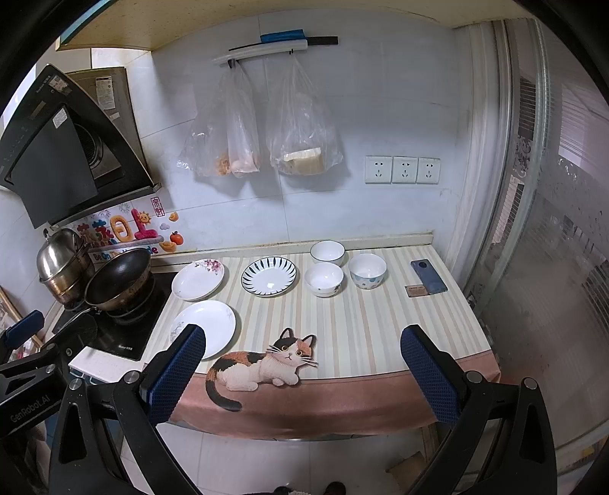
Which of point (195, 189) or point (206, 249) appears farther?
point (206, 249)

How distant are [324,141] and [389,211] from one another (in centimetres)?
35.4

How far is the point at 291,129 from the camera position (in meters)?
0.534

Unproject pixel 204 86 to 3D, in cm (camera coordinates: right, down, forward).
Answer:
(-28.3, -48.9, 49.2)

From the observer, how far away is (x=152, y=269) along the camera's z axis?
88.4 centimetres

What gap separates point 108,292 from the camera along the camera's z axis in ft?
2.163

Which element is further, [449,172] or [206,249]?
[206,249]

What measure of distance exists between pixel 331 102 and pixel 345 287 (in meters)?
0.546

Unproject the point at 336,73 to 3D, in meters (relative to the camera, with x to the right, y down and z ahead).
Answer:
(0.088, -0.502, 0.488)

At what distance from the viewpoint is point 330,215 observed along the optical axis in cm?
77.9

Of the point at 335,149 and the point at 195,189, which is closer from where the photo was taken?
the point at 335,149

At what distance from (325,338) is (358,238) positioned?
0.401 metres

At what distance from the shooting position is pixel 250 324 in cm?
62.9

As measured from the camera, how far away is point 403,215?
0.773 m

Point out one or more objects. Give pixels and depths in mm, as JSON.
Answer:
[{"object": "tabletop", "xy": [381, 324], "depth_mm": 587}]

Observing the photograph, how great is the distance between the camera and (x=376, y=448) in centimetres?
84.9

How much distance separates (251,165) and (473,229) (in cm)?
71.1

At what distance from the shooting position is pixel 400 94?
51.4 centimetres
